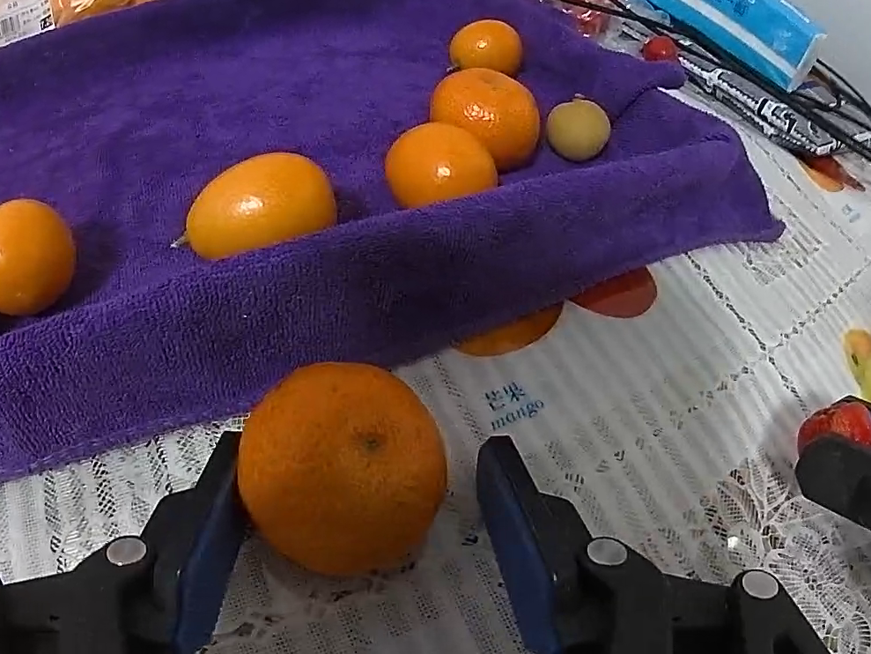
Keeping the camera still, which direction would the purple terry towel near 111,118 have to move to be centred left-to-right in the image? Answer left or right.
Right.
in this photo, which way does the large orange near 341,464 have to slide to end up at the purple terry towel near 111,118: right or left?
Left.
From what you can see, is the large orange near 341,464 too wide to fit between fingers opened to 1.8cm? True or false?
True.
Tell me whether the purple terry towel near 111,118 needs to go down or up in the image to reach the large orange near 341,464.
Down.
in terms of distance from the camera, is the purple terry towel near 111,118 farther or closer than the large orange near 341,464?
Farther.
